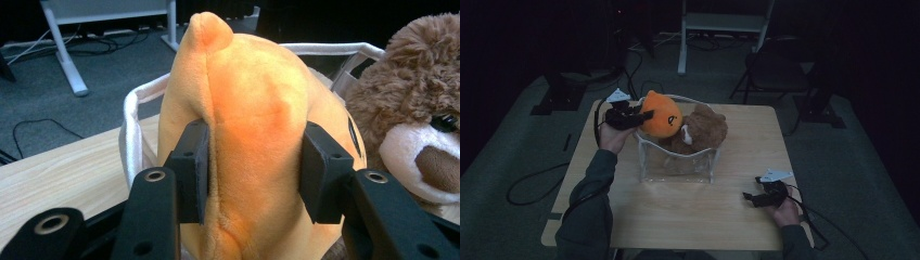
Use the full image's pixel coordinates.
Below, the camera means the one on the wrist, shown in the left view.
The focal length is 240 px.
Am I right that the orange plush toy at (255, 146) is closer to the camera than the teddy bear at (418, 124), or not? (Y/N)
Y
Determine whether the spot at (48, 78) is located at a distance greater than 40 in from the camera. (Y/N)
Y
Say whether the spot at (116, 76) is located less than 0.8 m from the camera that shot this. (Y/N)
N
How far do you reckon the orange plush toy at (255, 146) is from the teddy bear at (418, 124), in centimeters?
It comes to 13.0 cm.
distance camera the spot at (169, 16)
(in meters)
Estimated at 1.691 m.
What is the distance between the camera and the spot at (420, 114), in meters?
The spot at (420, 114) sits about 0.149 m away.
